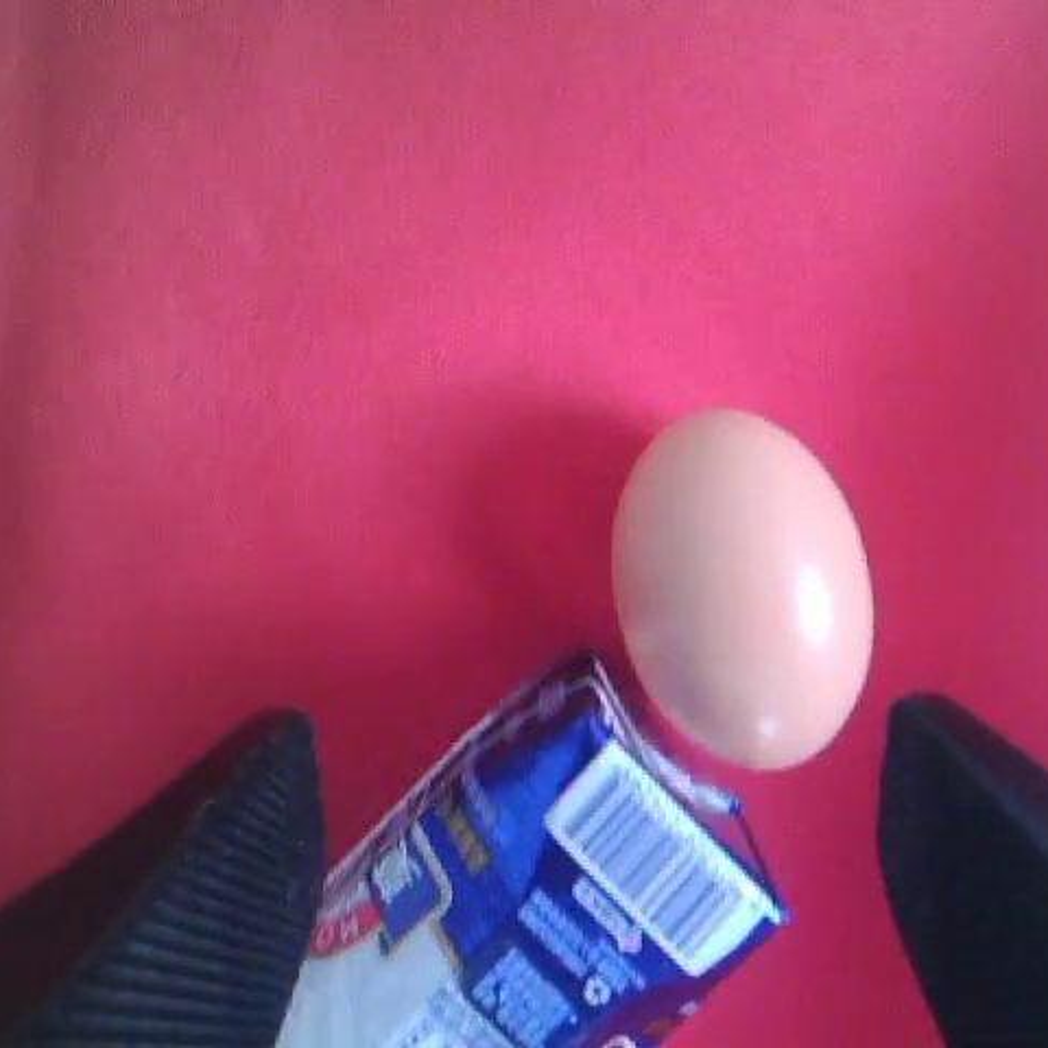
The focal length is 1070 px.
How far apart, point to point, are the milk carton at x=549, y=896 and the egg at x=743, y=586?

Approximately 52 millimeters.

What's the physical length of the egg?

Approximately 58 millimeters.

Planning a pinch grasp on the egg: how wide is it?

Approximately 40 millimeters.

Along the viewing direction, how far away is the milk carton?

Approximately 153 millimeters.

